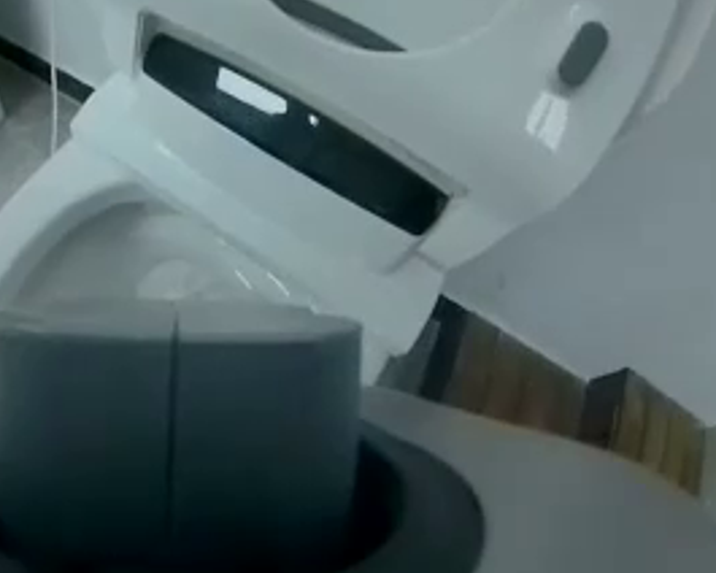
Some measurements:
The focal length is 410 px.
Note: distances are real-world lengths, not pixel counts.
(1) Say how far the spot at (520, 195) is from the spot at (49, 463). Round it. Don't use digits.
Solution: twelve inches
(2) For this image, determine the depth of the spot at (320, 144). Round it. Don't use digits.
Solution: thirteen inches
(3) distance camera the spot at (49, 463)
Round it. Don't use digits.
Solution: two inches
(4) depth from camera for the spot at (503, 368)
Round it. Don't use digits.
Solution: thirty-four inches
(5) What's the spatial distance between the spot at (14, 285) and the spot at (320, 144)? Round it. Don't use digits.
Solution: twelve inches
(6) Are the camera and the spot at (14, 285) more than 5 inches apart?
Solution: yes
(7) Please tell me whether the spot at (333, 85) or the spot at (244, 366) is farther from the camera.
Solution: the spot at (333, 85)
